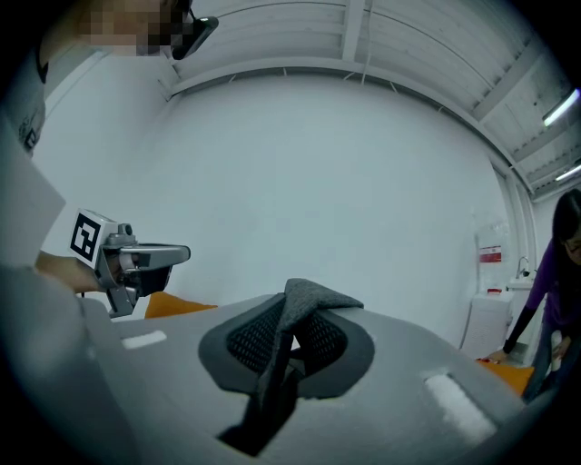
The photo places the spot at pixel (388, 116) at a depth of 71.4 cm.
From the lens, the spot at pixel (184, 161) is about 73.8 cm away.
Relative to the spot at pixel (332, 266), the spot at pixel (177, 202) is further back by 11.6 cm.
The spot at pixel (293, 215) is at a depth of 61.7 cm.
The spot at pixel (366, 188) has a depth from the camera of 61.9 cm.
